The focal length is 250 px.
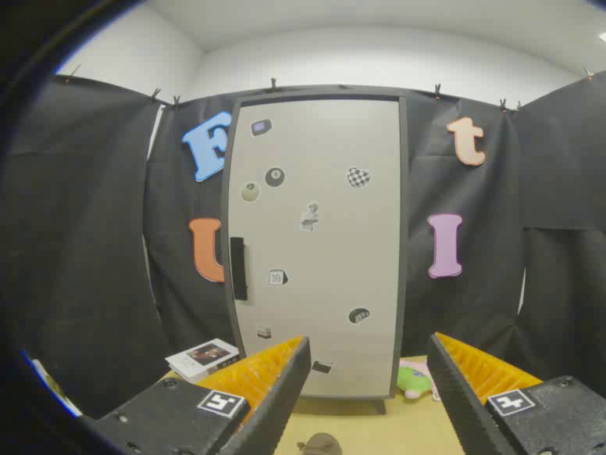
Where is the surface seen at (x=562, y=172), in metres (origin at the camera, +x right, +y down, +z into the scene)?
(1.027, -0.298, 0.581)

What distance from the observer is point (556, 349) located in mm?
495

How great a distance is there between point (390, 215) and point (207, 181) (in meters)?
0.903

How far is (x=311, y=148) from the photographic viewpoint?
48.4 cm

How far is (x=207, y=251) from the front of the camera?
1.028 m

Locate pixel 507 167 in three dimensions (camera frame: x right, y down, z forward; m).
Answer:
(0.928, -0.351, 0.860)

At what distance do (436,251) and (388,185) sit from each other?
648 mm

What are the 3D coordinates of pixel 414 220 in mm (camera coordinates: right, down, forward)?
(453, -39, 963)

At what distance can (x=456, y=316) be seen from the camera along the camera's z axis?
900 mm

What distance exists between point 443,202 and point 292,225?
2.501 feet

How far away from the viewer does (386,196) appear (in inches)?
17.95

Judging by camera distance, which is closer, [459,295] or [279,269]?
[279,269]

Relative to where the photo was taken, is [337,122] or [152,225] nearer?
[337,122]

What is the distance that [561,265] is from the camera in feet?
1.924

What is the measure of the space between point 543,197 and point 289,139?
1075 mm

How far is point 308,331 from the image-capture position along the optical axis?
49.3 centimetres

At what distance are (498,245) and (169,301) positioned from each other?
155.5cm

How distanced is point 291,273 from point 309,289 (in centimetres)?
5.2

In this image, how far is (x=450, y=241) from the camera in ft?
3.013

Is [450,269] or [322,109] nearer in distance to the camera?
[322,109]

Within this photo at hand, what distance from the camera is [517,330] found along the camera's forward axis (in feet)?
2.554
